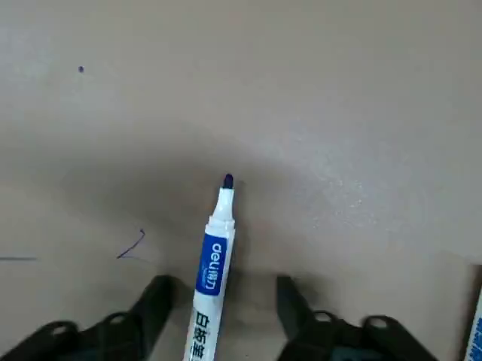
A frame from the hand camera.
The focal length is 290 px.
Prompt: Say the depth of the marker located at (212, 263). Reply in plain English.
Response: 13.9 centimetres or so.

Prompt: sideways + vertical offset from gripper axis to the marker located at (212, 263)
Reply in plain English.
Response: Correction is 0.5 centimetres left and 1.7 centimetres up.

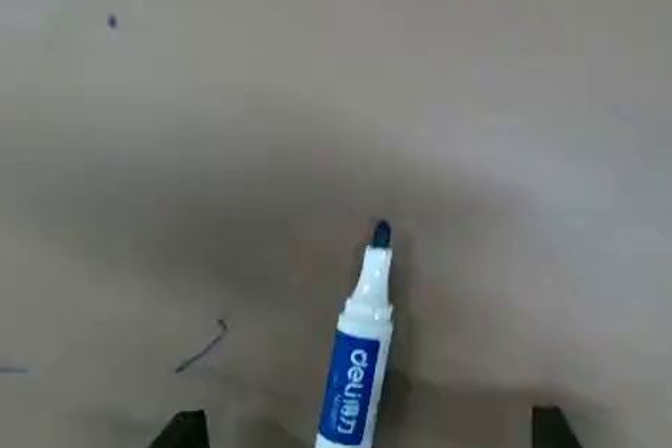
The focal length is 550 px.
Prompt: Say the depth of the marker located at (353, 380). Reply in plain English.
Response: 14.2 centimetres or so.

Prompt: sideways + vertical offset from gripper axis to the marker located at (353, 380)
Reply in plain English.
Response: Correction is 0.5 centimetres left and 1.5 centimetres up.

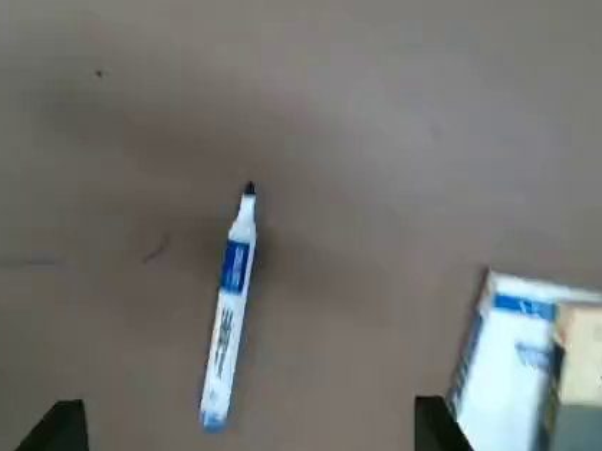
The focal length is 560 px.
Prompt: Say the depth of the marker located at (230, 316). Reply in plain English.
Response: 29.5 centimetres or so.

